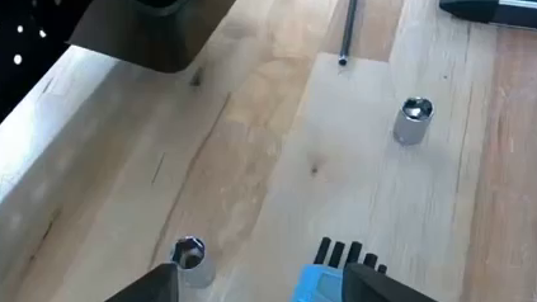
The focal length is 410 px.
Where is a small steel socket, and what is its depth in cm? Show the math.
Position in the image: (417, 112)
Endpoints: (402, 144), (423, 98)
Apparent span = sqrt((423 - 402)**2 + (144 - 98)**2) = 51 px
Actual span ~ 2.6 cm
Distance from the camera = focal length * actual span / apparent span = 410 * 2.6 / 51 = 20.9 cm
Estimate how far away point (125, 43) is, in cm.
20.5
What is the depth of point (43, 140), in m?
0.266
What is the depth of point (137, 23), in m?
0.183
